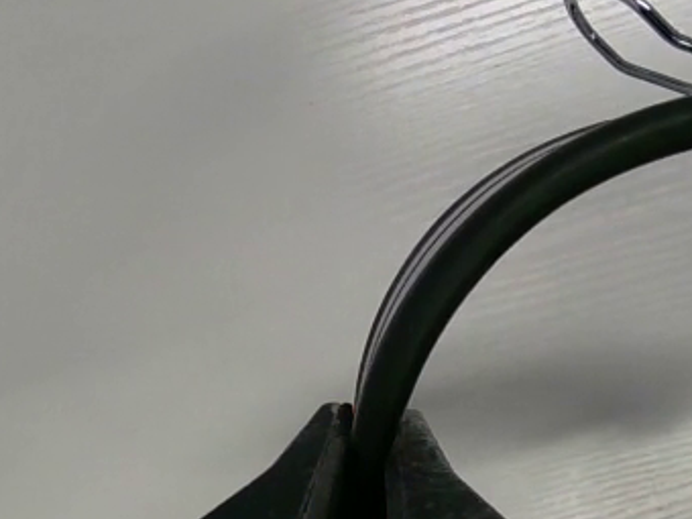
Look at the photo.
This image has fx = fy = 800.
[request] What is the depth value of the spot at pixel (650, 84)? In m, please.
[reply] 0.291 m
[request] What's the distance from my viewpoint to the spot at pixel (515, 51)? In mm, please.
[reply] 293 mm
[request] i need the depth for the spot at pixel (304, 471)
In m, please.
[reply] 0.107 m
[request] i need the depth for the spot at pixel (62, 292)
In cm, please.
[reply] 29.6 cm
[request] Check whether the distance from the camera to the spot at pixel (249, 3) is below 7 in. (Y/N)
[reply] N
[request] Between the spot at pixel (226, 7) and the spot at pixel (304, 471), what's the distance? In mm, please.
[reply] 226 mm
